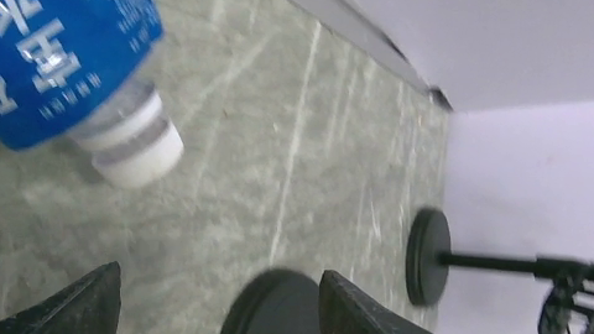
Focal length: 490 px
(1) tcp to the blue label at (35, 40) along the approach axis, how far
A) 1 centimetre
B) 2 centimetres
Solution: B)
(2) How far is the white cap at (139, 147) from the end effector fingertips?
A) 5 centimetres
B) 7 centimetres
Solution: A)
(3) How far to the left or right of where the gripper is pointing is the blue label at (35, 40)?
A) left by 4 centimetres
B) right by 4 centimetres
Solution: A)
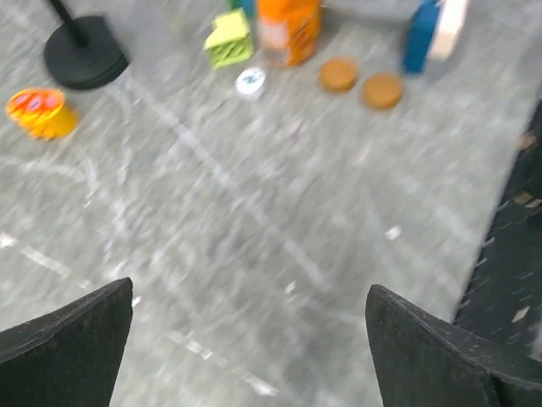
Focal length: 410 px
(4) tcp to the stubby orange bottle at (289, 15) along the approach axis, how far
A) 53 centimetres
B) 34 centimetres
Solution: B)
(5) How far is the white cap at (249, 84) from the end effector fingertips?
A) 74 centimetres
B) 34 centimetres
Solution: B)
